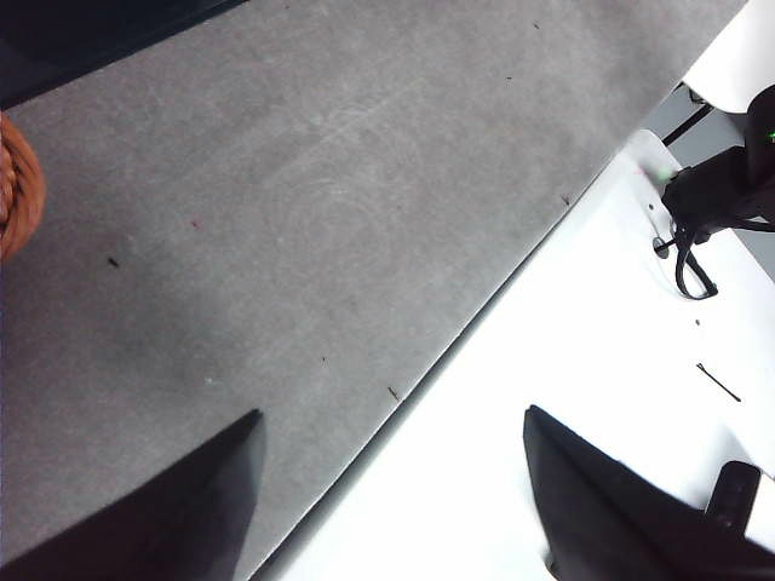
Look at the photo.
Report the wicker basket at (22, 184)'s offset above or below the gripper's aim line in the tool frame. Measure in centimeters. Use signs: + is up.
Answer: 4
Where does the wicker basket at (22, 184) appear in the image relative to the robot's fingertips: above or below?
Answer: above
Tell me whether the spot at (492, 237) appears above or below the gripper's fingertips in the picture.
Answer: above
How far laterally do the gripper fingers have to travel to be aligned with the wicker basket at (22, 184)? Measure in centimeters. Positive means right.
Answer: -13
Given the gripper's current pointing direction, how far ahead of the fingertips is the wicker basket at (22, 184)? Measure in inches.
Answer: 4
